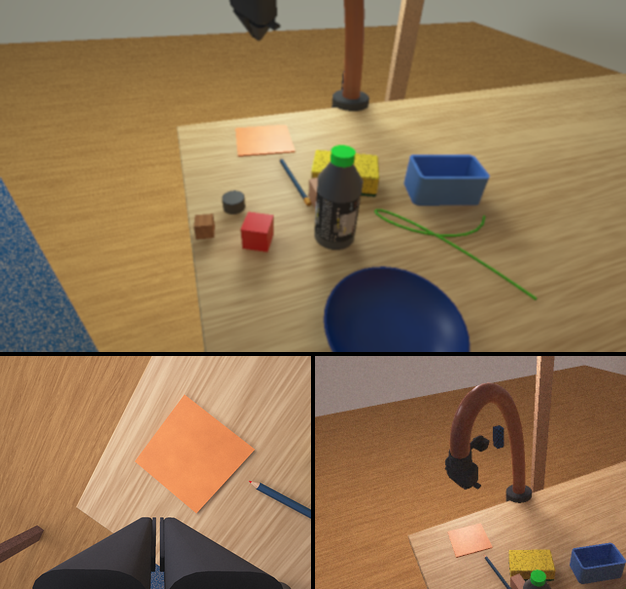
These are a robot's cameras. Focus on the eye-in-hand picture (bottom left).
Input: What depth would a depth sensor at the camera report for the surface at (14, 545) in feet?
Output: 4.2 ft
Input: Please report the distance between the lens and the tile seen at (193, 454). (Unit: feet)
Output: 1.0 ft
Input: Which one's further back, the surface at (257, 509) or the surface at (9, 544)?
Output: the surface at (9, 544)
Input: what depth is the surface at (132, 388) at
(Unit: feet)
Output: 4.0 ft
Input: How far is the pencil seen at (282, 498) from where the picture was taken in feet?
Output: 0.9 ft
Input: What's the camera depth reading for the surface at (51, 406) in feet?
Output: 4.5 ft
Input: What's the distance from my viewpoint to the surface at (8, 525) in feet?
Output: 5.2 ft
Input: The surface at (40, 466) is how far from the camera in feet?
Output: 4.7 ft
